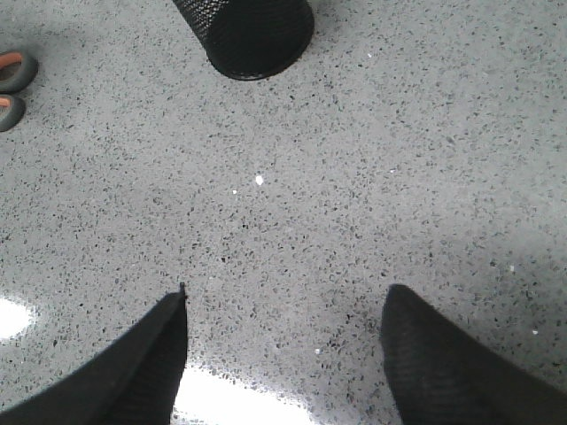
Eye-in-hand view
In 3D, how far are the fingertips from the scissors?
0.361 m
